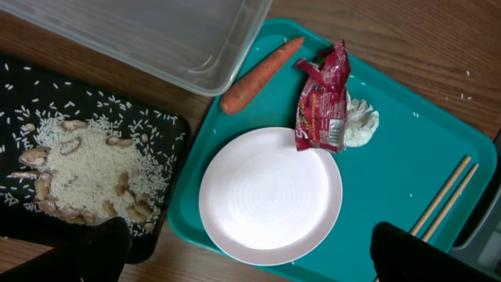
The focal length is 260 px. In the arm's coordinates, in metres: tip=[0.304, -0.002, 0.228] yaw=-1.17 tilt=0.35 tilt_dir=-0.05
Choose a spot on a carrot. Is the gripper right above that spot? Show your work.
Carrot: at (244, 90)
Spot straight below the gripper: (221, 141)
Gap right in the image ~ 0.026 m
Gap up in the image ~ 0.063 m
Image right, in the arm's axes = (cos(yaw), sin(yaw)) = (cos(-1.17), sin(-1.17)) = (0.390, -0.921)
Image up, in the arm's axes = (-sin(yaw), cos(yaw)) = (0.921, 0.390)
Move = gap right * image right + gap up * image up = 0.026 * (0.390, -0.921) + 0.063 * (0.921, 0.390) = (0.068, 0.001) m
Target = tip + move = (0.304, -0.002) + (0.068, 0.001) = (0.372, -0.001) m
Distance to move = sqrt(0.068**2 + 0.001**2) = 0.068 m
Lined up (within 0.02 m)? 0.068 >= 0.02, so no
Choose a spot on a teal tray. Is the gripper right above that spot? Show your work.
Teal tray: at (397, 169)
Spot straight below the gripper: (221, 141)
Gap right in the image ~ 0.255 m
Gap up in the image ~ -0.045 m
Image right, in the arm's axes = (cos(yaw), sin(yaw)) = (cos(-1.17), sin(-1.17)) = (0.390, -0.921)
Image up, in the arm's axes = (-sin(yaw), cos(yaw)) = (0.921, 0.390)
Move = gap right * image right + gap up * image up = 0.255 * (0.390, -0.921) + (-0.045) * (0.921, 0.390) = (0.058, -0.252) m
Target = tip + move = (0.304, -0.002) + (0.058, -0.252) = (0.362, -0.254) m
Distance to move = sqrt(0.058**2 + (-0.252)**2) = 0.259 m
Lined up (within 0.02 m)? 0.259 >= 0.02, so no
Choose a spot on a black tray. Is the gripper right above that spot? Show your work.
Black tray: at (27, 225)
Spot straight below the gripper: (221, 141)
Gap right in the image ~ -0.232 m
Gap up in the image ~ -0.097 m
Image right, in the arm's axes = (cos(yaw), sin(yaw)) = (cos(-1.17), sin(-1.17)) = (0.390, -0.921)
Image up, in the arm's axes = (-sin(yaw), cos(yaw)) = (0.921, 0.390)
Move = gap right * image right + gap up * image up = -0.232 * (0.390, -0.921) + (-0.097) * (0.921, 0.390) = (-0.180, 0.176) m
Target = tip + move = (0.304, -0.002) + (-0.180, 0.176) = (0.124, 0.174) m
Distance to move = sqrt((-0.180)**2 + 0.176**2) = 0.252 m
Lined up (within 0.02 m)? 0.252 >= 0.02, so no
